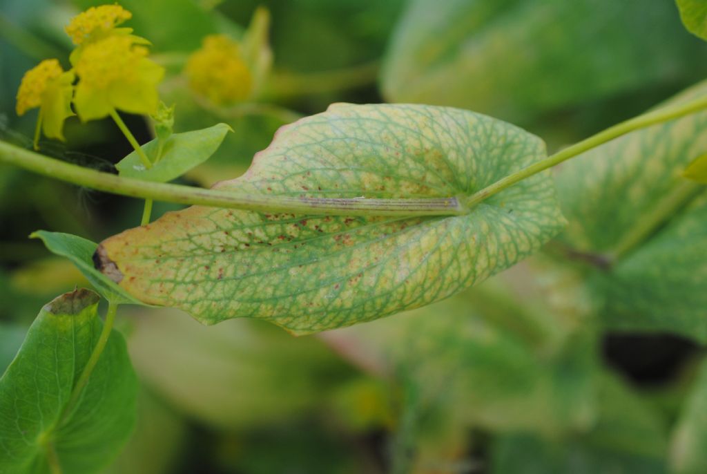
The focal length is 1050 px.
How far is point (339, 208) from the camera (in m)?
0.152
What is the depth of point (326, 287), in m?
0.157
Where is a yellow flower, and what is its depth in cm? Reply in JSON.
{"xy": [116, 79], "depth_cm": 14.3}
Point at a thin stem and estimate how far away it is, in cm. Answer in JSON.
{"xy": [92, 359], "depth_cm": 16.1}
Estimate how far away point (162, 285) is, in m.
0.149
